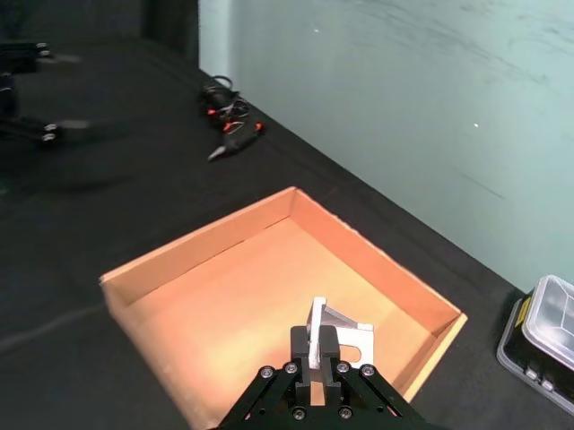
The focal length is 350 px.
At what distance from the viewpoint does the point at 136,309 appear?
27.4cm

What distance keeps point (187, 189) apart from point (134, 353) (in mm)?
194

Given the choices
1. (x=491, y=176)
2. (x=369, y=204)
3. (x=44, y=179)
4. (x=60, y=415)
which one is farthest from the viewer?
(x=491, y=176)

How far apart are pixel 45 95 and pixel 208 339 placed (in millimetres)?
442

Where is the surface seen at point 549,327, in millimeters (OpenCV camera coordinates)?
(207, 88, 275)

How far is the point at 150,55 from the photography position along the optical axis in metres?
0.66

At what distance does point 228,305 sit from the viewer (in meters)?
0.29

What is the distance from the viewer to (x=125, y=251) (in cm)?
31.6

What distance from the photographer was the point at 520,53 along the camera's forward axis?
1.700 feet

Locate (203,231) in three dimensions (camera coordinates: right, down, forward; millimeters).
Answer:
(-70, 13, 298)

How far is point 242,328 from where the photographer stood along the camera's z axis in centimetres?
28.0

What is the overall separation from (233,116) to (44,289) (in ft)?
0.98

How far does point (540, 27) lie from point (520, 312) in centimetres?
41.7

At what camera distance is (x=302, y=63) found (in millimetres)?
834

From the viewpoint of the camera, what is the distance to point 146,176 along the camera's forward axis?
15.74 inches

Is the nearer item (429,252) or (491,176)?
(429,252)

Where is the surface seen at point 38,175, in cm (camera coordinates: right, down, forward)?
(-26.0, -4.3, 36.6)

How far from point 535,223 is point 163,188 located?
58.6cm

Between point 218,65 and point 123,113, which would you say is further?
point 218,65

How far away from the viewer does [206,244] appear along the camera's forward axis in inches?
12.18

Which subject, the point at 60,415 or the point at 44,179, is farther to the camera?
the point at 44,179

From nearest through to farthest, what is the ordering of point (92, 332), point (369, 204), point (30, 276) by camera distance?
1. point (92, 332)
2. point (30, 276)
3. point (369, 204)

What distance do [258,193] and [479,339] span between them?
10.56 inches
